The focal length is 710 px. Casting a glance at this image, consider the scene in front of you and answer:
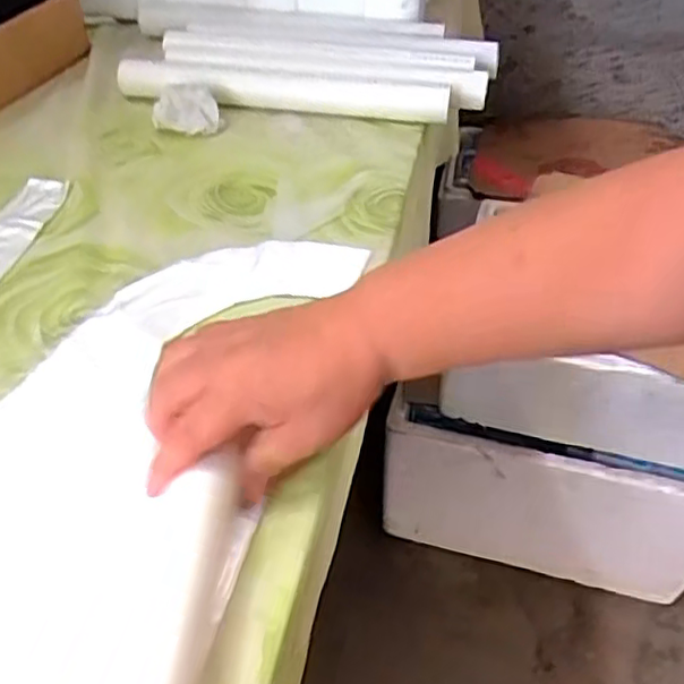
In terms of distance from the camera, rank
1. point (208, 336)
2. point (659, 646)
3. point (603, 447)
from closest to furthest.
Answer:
point (208, 336) < point (603, 447) < point (659, 646)

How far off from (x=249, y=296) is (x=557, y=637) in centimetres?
74.5

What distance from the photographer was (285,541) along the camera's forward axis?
399mm

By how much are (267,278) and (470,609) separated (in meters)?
0.680

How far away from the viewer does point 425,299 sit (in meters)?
0.383

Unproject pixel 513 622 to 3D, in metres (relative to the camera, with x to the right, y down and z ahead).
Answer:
(0.245, 0.400, 1.016)

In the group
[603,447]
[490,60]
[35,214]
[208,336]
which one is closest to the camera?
[208,336]

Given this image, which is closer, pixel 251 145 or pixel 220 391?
pixel 220 391

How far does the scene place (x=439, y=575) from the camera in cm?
105.7

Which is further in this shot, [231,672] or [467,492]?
[467,492]

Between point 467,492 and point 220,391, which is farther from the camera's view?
point 467,492

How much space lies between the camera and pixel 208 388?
0.381 metres

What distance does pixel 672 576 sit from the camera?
3.301 ft

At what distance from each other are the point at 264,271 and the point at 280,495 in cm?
20.0

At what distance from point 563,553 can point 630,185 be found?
0.797m

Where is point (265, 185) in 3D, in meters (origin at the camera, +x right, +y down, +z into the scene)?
(-0.069, -0.141, 0.639)

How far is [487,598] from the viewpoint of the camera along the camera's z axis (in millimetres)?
1043

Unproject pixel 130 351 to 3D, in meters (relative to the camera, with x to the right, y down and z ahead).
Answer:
(-0.146, 0.007, 0.492)

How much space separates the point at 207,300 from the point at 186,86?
274mm

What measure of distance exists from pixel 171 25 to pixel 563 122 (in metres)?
0.800

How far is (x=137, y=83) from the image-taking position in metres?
0.736

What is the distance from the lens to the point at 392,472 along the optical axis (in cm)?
100.2

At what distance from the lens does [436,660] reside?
92.1 cm
